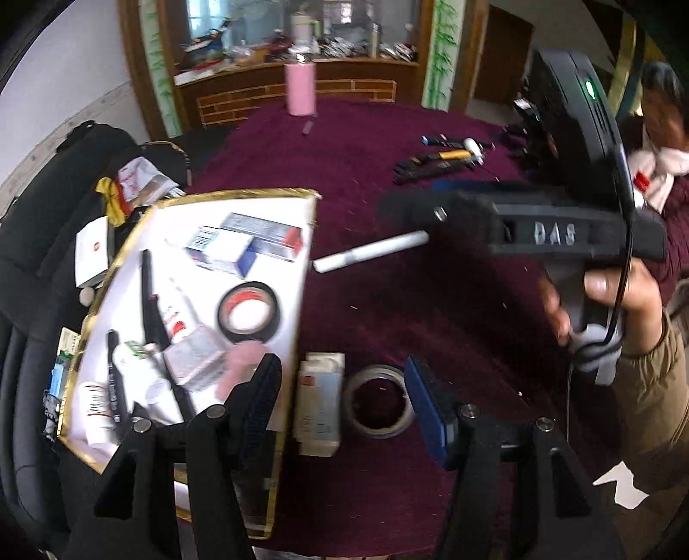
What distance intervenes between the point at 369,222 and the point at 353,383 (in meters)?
0.198

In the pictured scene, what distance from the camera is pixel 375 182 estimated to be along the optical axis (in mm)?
376

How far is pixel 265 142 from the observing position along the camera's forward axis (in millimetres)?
452

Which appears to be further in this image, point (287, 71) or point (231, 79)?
point (231, 79)

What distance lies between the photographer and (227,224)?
26.5 centimetres

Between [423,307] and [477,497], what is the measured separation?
22.1 centimetres

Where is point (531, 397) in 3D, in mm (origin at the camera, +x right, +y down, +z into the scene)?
(185, 106, 196)

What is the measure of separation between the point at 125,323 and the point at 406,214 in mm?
302

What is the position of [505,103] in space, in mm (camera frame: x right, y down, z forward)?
(2803, -3240, 3085)

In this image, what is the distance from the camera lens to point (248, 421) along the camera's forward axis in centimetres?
7.3

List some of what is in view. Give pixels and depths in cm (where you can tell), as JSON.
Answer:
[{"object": "beige tape ring", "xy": [379, 400]}, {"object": "small white box", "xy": [320, 402], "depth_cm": 18.8}, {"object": "gold-rimmed white tray", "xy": [301, 275], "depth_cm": 26.1}]

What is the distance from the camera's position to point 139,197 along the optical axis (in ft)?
2.657

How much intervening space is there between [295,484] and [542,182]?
2.210ft

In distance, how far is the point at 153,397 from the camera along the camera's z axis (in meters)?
0.167

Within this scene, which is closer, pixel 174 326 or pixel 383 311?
pixel 174 326

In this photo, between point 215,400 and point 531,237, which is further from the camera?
point 215,400

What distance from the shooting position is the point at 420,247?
30.1 cm

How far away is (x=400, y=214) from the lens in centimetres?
12.9
